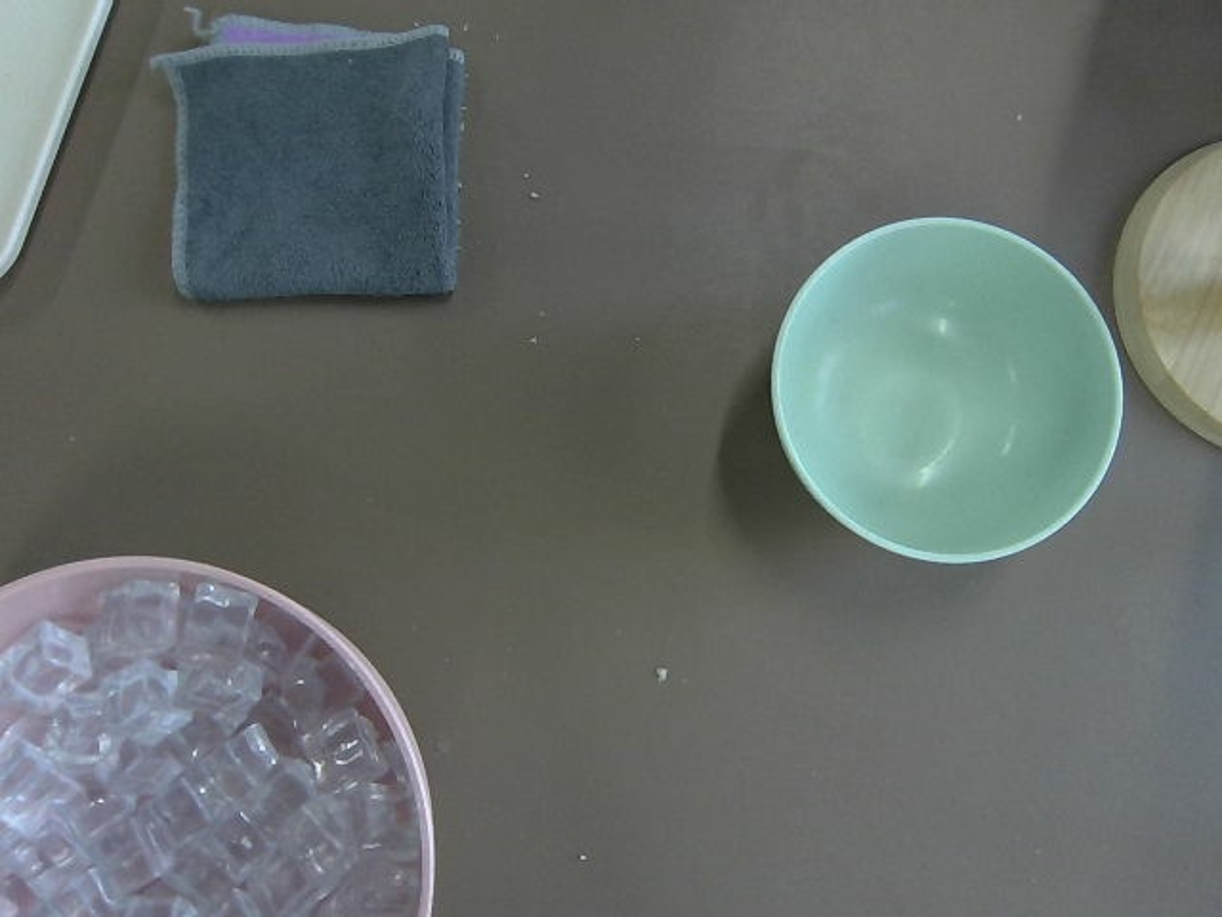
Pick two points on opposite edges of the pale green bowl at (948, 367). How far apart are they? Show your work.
Actual span: about 13.4 cm
Opposite edges: (822, 265), (1072, 515)
Apparent span = sqrt((1072 - 822)^2 + (515 - 265)^2) = 354 px
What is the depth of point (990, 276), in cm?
35.7
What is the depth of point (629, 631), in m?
0.382
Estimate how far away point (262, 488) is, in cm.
38.8
